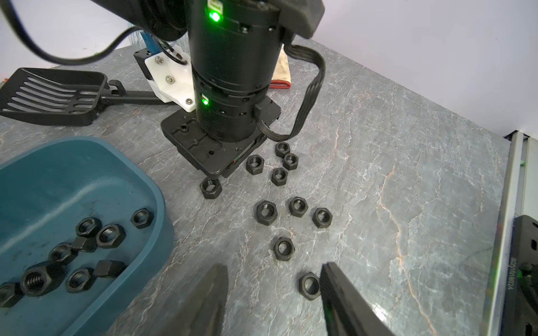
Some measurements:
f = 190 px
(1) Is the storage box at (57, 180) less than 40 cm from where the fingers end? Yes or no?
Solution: Yes
